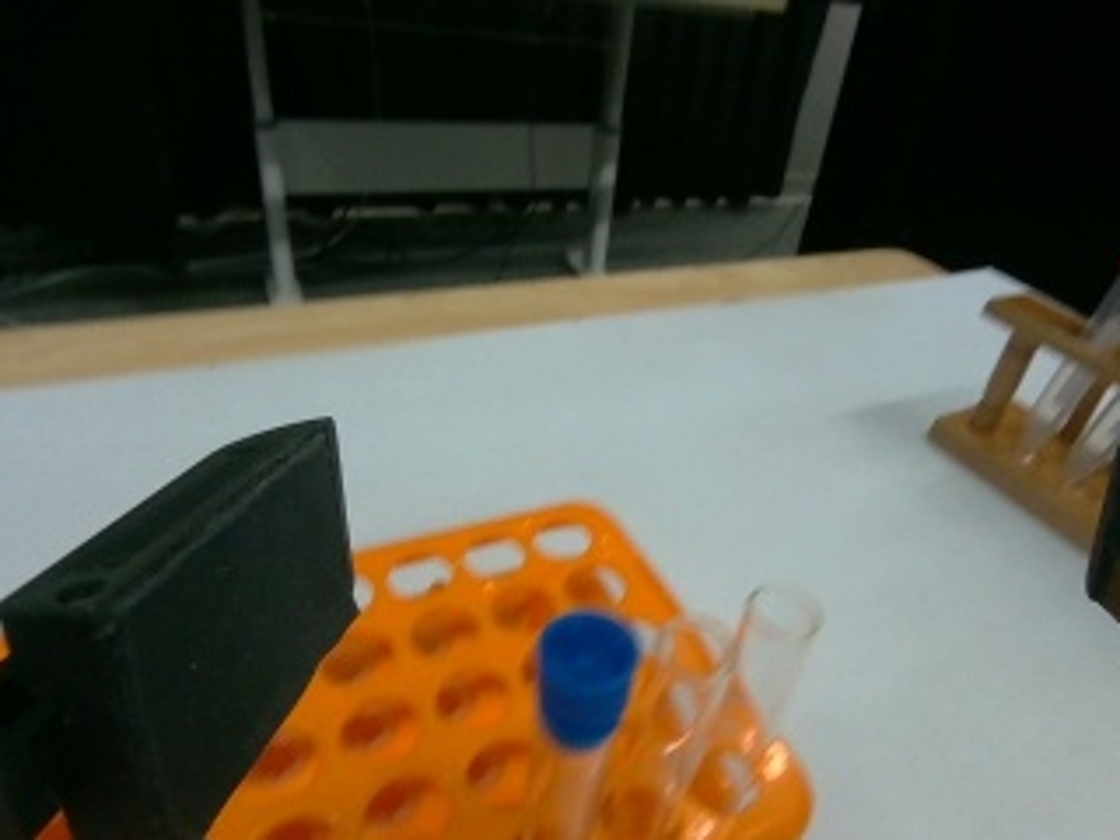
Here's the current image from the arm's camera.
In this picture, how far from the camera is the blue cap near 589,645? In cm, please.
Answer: 12.2
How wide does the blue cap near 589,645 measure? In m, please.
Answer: 0.014
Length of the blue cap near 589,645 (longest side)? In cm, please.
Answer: 2.1
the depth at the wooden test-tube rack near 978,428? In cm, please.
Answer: 39.9
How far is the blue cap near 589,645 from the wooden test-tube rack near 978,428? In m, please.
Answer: 0.333
